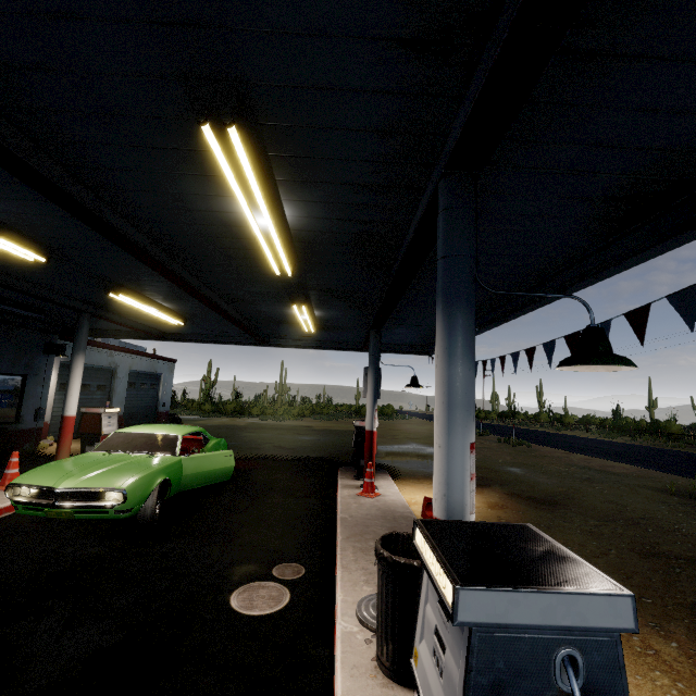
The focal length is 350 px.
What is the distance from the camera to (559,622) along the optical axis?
3.95 feet

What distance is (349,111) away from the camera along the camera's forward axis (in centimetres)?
239

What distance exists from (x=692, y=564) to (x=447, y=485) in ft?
18.6

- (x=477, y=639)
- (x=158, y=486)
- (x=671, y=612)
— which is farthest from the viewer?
(x=158, y=486)

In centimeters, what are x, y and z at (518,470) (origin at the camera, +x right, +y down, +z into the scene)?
(591, 425, 1209)

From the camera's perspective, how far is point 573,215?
11.6 feet

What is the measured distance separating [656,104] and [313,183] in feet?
8.17

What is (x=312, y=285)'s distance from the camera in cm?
623

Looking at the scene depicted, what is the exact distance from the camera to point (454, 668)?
4.35 feet

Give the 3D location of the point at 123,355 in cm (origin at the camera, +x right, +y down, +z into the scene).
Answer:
(-1148, 36, 1780)

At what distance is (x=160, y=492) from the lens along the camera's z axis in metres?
6.30

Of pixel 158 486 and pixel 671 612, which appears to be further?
pixel 158 486

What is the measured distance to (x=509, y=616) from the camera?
120 cm

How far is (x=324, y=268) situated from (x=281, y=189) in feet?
6.69

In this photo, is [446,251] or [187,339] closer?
[446,251]

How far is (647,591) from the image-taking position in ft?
14.7

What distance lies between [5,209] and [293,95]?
3984mm

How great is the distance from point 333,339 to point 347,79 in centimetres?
1012

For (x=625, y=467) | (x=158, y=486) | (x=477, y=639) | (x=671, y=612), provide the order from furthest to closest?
(x=625, y=467)
(x=158, y=486)
(x=671, y=612)
(x=477, y=639)

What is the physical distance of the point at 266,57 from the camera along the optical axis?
2.03 metres

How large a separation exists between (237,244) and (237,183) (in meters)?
1.64

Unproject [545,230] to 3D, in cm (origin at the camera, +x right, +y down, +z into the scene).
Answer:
(218, -131, 385)

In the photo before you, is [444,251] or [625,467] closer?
[444,251]
